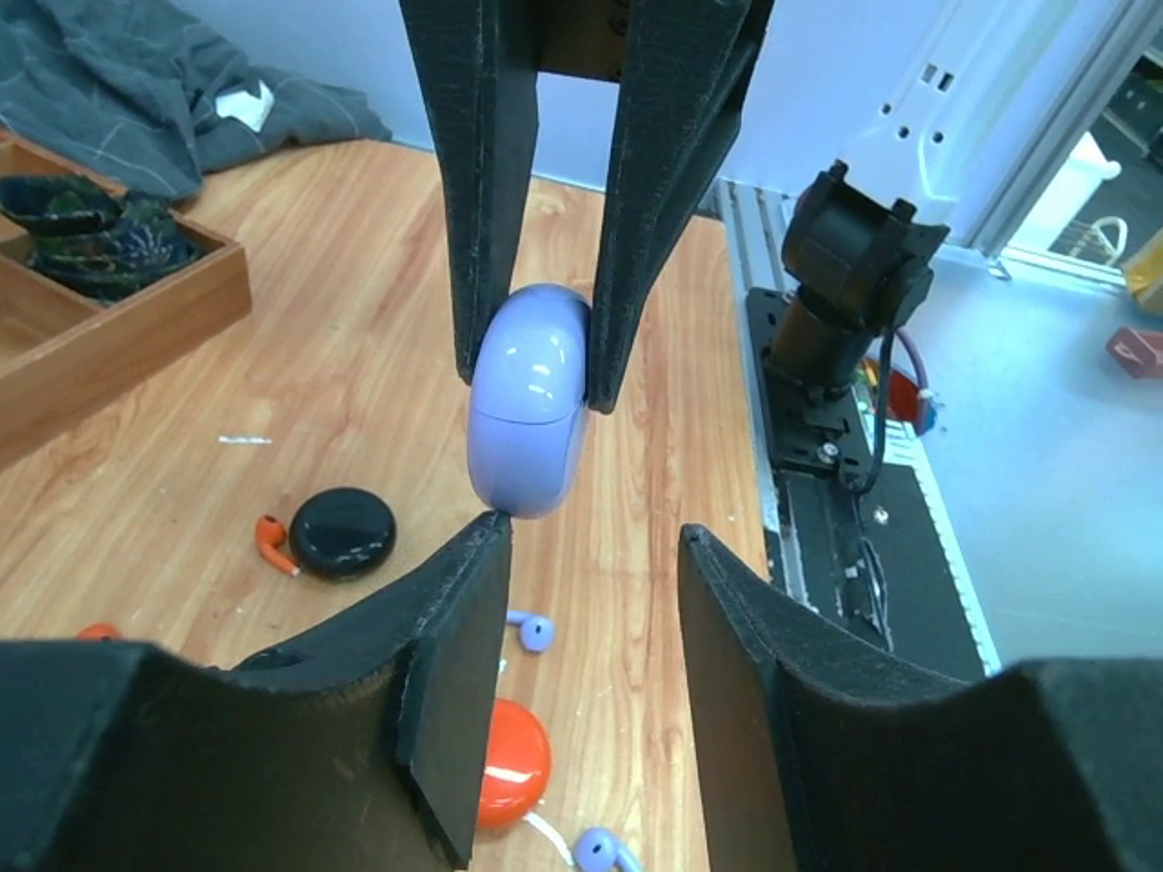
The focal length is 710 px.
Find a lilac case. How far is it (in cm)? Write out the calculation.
Pixel: (531, 400)
Edges: (523, 518), (531, 286)
Span in the image = sqrt((531 - 523)^2 + (518 - 286)^2) = 232 px
Physical span ≈ 4.5 cm
Distance = focal length * physical span / span in the image = 710 * 4.5 / 232 = 13.8 cm
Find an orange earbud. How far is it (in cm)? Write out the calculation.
Pixel: (273, 542)
Edges: (264, 517), (283, 572)
Span in the image = sqrt((283 - 264)^2 + (572 - 517)^2) = 58 px
Physical span ≈ 2.7 cm
Distance = focal length * physical span / span in the image = 710 * 2.7 / 58 = 33.1 cm
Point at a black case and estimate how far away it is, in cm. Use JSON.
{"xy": [346, 531], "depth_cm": 33.4}
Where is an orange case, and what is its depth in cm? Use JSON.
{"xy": [509, 765], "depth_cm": 27.5}
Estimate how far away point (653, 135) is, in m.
0.116
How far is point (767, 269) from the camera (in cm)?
63.5
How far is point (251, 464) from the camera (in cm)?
37.1
